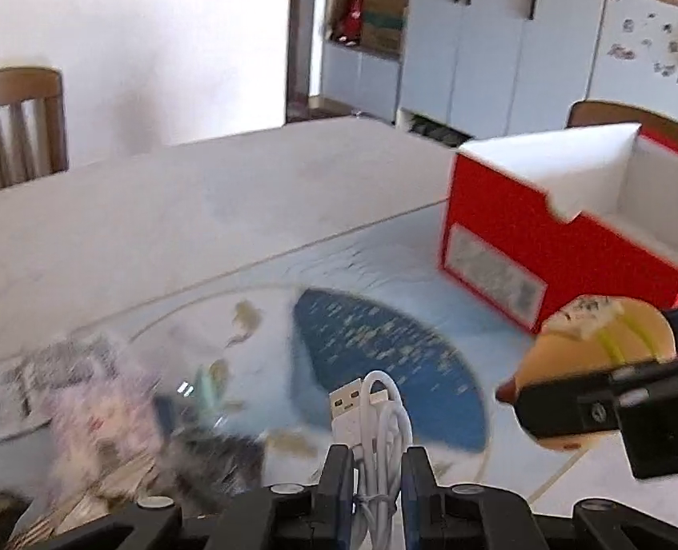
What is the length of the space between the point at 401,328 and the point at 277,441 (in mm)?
137

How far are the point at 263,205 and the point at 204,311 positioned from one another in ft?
0.582

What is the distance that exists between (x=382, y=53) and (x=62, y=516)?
2.903 meters

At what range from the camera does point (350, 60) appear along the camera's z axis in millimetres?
3027

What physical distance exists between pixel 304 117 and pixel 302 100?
0.948 ft

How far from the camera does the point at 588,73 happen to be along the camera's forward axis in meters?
2.026

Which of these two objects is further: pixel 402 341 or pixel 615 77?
pixel 615 77

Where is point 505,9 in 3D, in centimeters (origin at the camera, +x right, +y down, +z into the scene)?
(66.3, -110.0, 221.3)

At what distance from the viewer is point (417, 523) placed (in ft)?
0.317

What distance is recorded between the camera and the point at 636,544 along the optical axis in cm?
7.6

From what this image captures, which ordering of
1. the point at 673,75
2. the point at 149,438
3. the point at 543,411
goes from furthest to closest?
the point at 673,75, the point at 149,438, the point at 543,411

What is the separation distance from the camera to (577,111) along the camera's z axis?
103.8 centimetres

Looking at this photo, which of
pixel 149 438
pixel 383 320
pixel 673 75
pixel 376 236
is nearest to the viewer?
pixel 149 438

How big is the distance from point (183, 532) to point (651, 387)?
0.104 metres

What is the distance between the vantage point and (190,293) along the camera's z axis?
17.49 inches

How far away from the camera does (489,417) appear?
350 mm

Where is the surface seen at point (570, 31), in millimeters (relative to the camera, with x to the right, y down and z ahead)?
(863, -943, 2026)

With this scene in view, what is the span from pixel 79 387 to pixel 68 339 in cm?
10.6

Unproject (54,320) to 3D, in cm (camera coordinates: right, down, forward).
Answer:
(-21.0, 3.1, 40.6)

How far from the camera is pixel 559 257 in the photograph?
38.3cm

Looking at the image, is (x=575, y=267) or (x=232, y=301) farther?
(x=232, y=301)

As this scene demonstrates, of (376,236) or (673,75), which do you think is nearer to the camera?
(376,236)

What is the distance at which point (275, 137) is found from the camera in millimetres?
737
